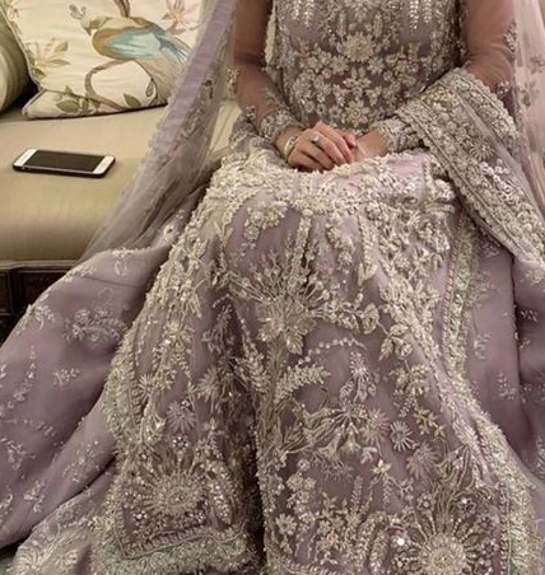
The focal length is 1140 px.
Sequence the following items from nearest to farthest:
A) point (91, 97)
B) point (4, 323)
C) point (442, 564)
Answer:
point (442, 564), point (4, 323), point (91, 97)

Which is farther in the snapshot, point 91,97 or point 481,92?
point 91,97

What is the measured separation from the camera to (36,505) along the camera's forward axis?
1954 millimetres

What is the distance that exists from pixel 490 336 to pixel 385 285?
30 centimetres

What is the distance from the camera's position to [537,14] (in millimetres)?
2022

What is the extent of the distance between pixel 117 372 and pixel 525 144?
824 mm

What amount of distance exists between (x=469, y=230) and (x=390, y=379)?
0.41 meters

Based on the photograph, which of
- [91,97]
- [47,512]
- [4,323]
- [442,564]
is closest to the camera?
[442,564]

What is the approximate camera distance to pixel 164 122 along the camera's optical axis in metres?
2.06

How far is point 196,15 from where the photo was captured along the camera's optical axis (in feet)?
9.32

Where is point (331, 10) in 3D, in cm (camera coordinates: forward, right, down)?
(199, 10, -48)

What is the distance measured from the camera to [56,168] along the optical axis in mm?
2378

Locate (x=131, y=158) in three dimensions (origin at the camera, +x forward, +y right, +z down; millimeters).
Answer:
(2454, -297, -273)

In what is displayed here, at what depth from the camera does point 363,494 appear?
1.64 meters

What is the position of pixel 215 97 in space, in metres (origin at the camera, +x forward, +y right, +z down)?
(2.08, -0.10, -0.34)

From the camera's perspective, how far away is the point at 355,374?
5.38 ft

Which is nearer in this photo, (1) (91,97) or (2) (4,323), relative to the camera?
(2) (4,323)

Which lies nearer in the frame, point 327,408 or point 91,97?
point 327,408

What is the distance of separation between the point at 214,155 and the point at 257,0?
0.30m

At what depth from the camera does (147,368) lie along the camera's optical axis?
1799mm

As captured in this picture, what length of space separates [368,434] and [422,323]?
20 centimetres

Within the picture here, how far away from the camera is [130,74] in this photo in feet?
9.03

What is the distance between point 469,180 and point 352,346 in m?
0.44
